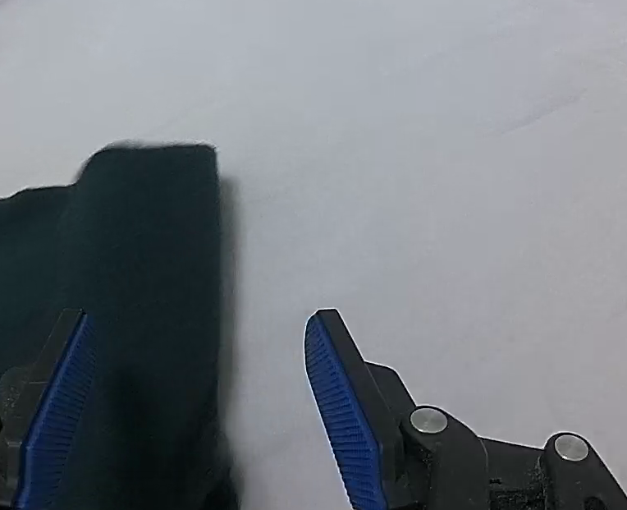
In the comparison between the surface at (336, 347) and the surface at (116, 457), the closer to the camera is the surface at (336, 347).
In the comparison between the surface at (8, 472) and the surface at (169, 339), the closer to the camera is the surface at (8, 472).
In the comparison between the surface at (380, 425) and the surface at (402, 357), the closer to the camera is the surface at (380, 425).
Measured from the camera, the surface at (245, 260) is twenty-two centimetres away.
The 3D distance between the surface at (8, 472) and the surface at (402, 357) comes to fourteen centimetres.
